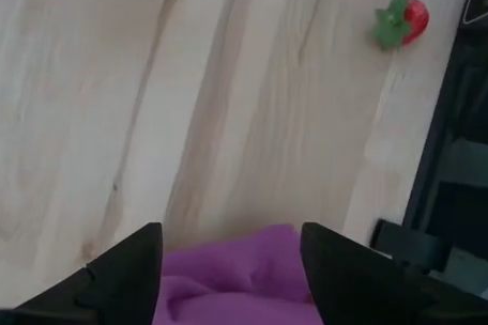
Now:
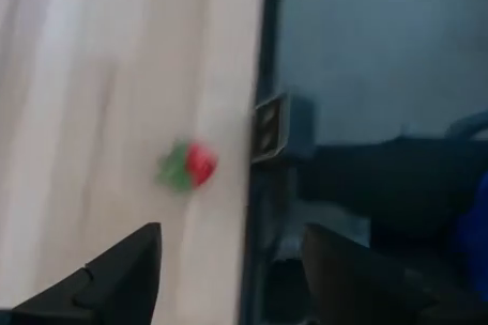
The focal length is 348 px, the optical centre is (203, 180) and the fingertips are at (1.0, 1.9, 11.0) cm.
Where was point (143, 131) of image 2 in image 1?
out of view
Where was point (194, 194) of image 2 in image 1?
[401, 51]
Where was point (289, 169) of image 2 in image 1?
out of view
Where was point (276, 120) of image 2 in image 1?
out of view
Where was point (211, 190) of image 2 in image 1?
[420, 46]
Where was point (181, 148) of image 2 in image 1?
out of view
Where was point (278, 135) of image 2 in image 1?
out of view
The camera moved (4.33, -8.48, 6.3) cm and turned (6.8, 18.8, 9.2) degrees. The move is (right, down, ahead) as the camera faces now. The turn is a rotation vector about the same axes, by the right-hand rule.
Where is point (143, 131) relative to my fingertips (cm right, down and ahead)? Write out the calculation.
In image 1: out of view, so can't triangulate
Depth ≈ 24.5 cm
Right of the camera = (x - centre x) · depth / focal length = (143 - 203) · 24.5 / 348 = -4.2 cm
Down from the camera = (y - centre y) · depth / focal length = (131 - 180) · 24.5 / 348 = -3.4 cm
From the fingertips = (right, down, depth) - fingertips = (-4.2, -3.4, 24.5) - (1.0, 1.9, 11.0) = (-5.2, -5.3, 13.5) cm
Is that point where the fingertips would close? no
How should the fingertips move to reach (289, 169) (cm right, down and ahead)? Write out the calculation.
In image 1: out of view, so can't triangulate
Depth ≈ 24.1 cm
Right of the camera = (x - centre x) · depth / focal length = (289 - 203) · 24.1 / 348 = 6.0 cm
Down from the camera = (y - centre y) · depth / focal length = (169 - 180) · 24.1 / 348 = -0.8 cm
From the fingertips = (right, down, depth) - fingertips = (6.0, -0.8, 24.1) - (1.0, 1.9, 11.0) = (5.0, -2.7, 13.1) cm
Is that point where the fingertips would close? no
